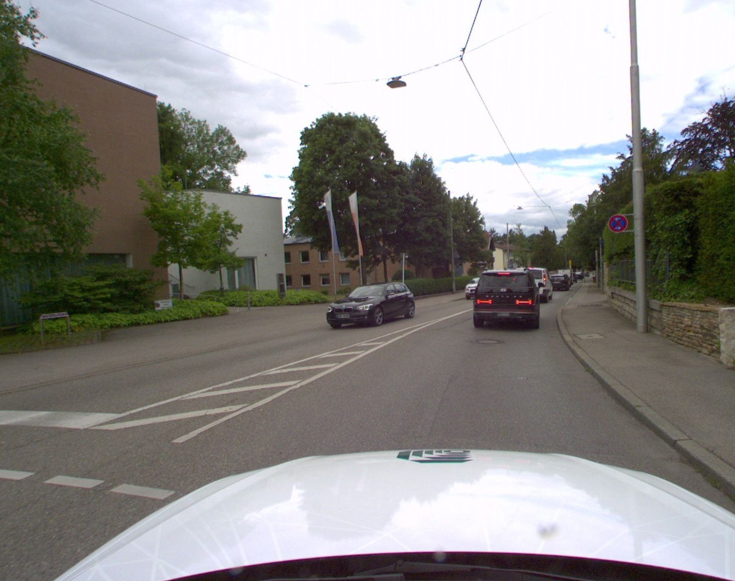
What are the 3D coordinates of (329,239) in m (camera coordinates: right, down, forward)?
(-2.64, -3.81, 34.15)

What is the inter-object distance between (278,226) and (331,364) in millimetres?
26895

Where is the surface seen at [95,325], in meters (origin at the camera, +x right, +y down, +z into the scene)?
(-9.00, 1.15, 16.58)

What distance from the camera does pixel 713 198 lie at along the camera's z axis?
757 cm

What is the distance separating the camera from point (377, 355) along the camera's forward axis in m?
8.98

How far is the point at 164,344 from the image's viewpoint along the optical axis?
1312 centimetres

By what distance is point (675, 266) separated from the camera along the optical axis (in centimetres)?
858

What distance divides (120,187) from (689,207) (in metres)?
21.2

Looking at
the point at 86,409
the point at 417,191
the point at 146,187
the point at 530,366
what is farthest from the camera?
the point at 417,191

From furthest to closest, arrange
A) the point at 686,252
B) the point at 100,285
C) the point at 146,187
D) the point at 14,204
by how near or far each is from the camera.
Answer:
the point at 146,187
the point at 100,285
the point at 14,204
the point at 686,252

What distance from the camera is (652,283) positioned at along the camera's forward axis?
9.84 m

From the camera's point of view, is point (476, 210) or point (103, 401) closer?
point (103, 401)

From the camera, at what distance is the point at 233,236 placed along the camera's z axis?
91.4 ft

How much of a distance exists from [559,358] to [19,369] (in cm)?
1055

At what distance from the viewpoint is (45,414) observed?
6089 mm

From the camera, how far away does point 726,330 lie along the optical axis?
20.1 ft

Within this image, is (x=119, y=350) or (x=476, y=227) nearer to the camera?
(x=119, y=350)

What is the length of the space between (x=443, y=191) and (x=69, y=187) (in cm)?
2724

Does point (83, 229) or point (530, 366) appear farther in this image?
point (83, 229)

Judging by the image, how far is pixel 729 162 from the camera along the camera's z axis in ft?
23.1

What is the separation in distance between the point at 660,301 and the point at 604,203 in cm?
2508

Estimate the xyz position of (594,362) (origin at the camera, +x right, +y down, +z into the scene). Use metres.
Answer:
(3.81, 1.18, 7.05)

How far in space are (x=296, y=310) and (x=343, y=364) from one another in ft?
51.0
